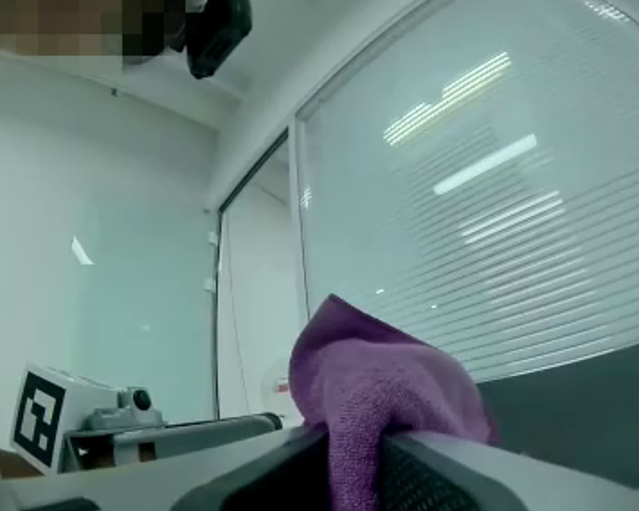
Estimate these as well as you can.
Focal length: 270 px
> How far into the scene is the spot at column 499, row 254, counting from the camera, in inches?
20.3 in
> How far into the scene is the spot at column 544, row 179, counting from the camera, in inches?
18.7 in
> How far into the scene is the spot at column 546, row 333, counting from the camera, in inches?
15.6 in
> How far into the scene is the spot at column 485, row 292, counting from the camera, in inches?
20.4 in
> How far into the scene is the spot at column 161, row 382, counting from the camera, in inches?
51.8 in
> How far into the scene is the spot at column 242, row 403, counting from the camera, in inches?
65.6 in
